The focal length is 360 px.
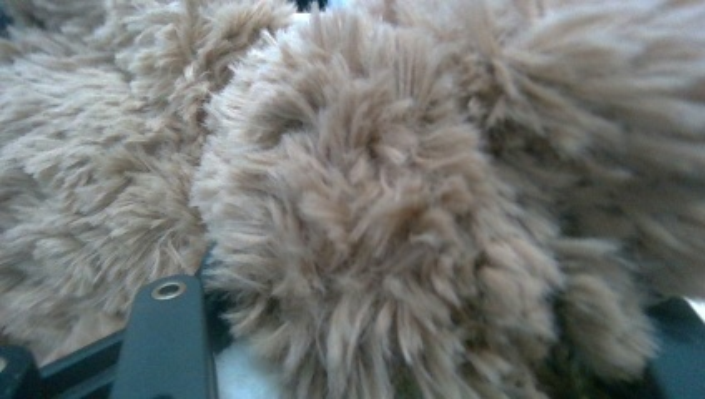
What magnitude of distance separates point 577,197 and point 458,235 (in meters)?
0.022

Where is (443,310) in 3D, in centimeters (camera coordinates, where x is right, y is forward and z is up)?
(1.6, 6.2, -1.9)

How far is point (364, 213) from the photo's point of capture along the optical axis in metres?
0.064

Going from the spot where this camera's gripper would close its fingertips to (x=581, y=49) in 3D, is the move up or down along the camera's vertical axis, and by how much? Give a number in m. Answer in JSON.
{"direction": "up", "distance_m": 0.031}

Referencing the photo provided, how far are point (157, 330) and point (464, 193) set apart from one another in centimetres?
5.7

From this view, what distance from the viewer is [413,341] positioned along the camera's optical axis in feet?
0.200

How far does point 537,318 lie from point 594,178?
0.083 feet

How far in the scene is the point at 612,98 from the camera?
0.057 metres

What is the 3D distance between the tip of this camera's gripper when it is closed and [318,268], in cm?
4.8

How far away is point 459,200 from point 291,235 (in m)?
0.031

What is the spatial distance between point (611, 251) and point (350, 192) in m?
0.046

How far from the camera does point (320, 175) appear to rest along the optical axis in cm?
6.6

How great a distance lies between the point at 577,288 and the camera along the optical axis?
0.200ft

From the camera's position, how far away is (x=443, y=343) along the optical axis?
2.41 inches

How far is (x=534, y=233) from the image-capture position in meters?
0.061

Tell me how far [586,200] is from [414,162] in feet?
0.100

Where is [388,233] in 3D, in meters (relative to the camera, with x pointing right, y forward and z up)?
(0.006, 0.063, -0.006)

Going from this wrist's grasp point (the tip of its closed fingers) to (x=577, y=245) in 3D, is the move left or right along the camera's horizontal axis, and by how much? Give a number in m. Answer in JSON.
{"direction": "right", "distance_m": 0.030}

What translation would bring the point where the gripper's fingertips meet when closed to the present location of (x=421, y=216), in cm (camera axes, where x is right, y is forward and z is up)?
(0.3, -5.0, 0.3)

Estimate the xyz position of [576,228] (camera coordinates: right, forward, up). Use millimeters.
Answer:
(40, 64, -5)

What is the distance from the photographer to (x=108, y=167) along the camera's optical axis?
0.110m

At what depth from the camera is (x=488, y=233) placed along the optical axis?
0.198 ft
